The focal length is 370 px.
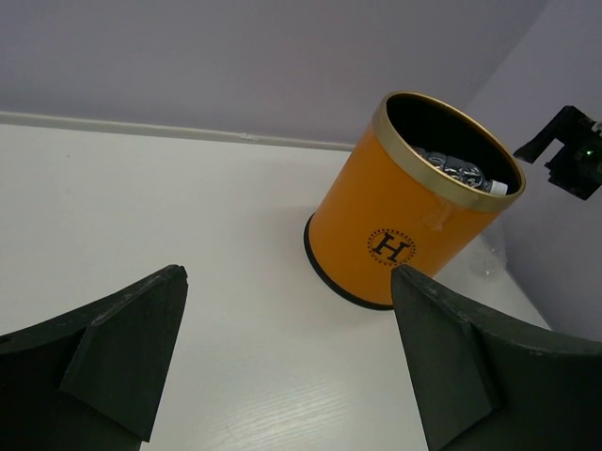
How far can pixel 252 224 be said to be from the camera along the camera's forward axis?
0.609m

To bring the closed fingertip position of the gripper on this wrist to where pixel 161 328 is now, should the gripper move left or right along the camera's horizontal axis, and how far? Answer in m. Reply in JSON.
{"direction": "left", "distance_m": 0.042}

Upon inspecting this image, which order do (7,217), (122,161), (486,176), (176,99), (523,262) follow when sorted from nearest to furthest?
(7,217) → (486,176) → (122,161) → (176,99) → (523,262)

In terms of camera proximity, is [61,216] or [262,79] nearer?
[61,216]

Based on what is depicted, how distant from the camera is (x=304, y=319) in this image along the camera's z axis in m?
0.528

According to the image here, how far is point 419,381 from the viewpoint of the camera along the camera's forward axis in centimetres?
11.8

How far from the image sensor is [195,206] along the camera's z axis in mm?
587

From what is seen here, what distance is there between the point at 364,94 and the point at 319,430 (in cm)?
66.4

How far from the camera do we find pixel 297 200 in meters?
0.689

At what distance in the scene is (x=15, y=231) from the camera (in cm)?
45.4

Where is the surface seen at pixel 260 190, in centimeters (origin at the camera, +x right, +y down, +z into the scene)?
(-7.9, -7.4, 67.0)

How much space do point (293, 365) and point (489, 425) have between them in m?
0.429

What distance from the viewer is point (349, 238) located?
0.533m

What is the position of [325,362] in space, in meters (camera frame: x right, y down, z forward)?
(0.030, 0.178, 0.498)

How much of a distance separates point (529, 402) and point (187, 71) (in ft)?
2.278

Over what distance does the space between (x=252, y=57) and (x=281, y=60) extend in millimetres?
56

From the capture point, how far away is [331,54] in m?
0.704

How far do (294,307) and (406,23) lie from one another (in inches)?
22.94

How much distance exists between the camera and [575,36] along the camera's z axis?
733mm

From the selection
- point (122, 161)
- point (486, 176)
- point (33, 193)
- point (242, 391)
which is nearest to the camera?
point (242, 391)

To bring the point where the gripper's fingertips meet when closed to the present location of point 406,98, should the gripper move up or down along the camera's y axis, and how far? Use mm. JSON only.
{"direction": "up", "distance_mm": 210}

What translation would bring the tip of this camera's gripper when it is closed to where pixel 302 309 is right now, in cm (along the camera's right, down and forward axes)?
(0.4, 9.9, 38.9)

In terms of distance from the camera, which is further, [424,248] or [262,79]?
[262,79]

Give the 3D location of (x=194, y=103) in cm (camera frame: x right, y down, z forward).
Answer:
(-20.6, -23.9, 68.8)

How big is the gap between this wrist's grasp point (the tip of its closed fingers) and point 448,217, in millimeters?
352

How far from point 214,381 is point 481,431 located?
0.400 m

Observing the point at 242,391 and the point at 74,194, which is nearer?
the point at 242,391
